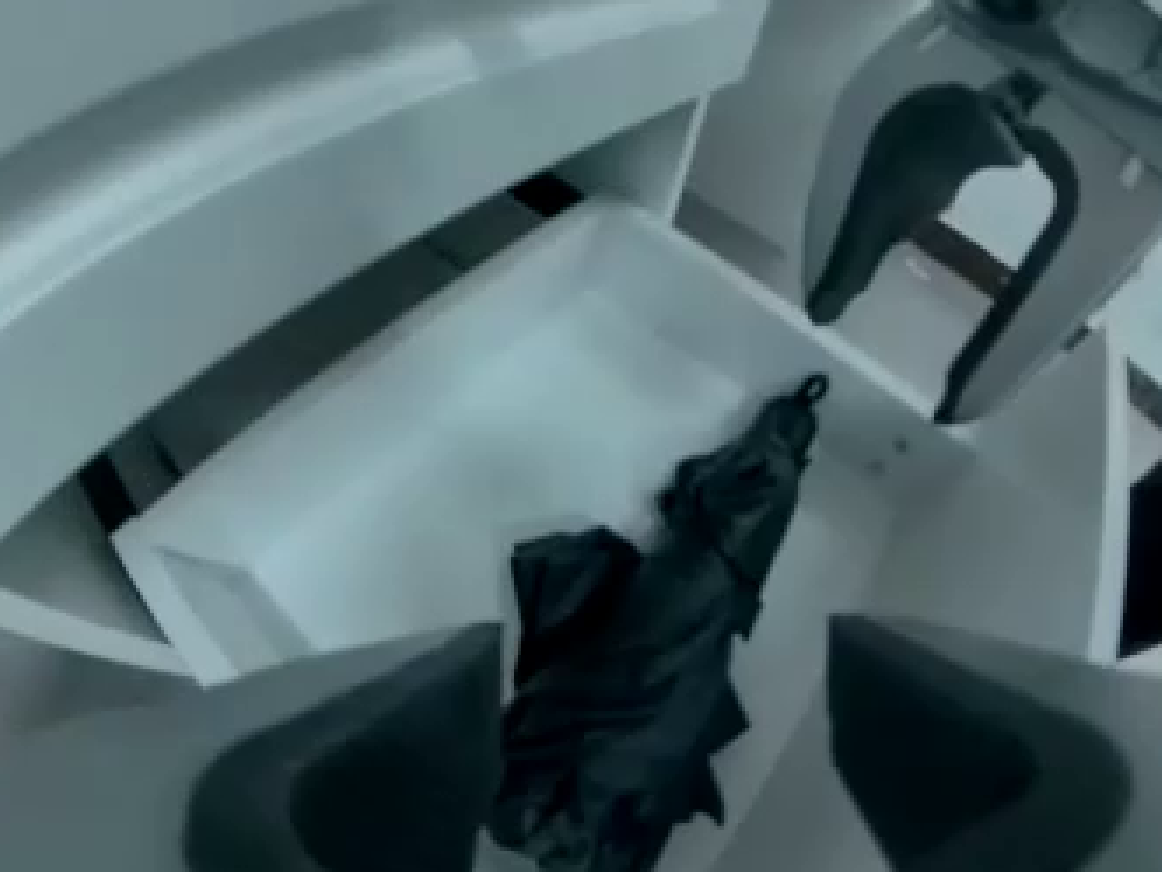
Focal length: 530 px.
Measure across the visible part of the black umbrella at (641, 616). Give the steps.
Physical size ≈ 11.4 cm
Edge pixels: (516, 586), (734, 638)
Apparent size = √((734 − 516)² + (638 − 586)²) = 224 px
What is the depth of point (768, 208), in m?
0.991
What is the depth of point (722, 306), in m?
0.353
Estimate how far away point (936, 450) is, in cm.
31.8
